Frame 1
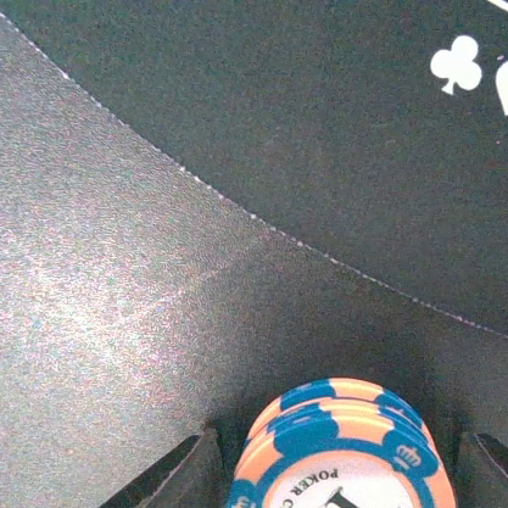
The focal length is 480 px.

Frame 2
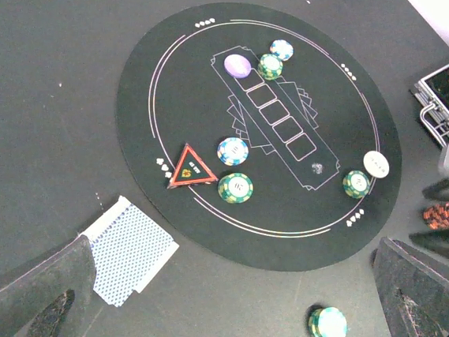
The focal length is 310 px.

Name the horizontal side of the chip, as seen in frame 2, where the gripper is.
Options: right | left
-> left
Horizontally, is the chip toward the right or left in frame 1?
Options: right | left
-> right
